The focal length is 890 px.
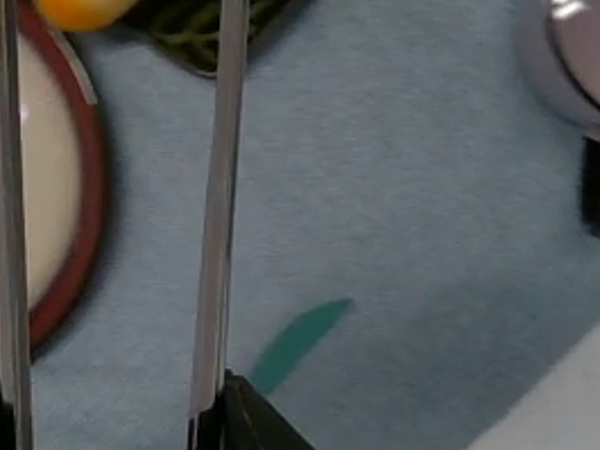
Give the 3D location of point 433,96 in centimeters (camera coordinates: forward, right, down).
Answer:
(37.3, 5.2, -5.1)

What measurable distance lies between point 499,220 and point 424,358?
65mm

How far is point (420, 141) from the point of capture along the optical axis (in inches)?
14.78

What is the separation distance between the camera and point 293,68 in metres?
0.38

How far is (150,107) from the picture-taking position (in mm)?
382

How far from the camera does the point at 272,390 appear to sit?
39.3 centimetres

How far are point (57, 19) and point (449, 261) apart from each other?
185mm

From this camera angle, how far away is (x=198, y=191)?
0.39 m

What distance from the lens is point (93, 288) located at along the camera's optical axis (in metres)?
0.40

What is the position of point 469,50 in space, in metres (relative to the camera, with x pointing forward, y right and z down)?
(0.371, 0.065, -0.068)

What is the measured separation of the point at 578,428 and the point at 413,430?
0.07 meters

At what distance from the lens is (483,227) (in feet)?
1.24

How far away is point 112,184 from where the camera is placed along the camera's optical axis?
0.39m

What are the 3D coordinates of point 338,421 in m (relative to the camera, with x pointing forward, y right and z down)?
(0.393, 0.016, 0.087)

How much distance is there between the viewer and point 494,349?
385 mm

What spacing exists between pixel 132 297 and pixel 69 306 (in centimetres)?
3.0

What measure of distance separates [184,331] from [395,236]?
0.10m

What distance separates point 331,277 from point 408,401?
64mm
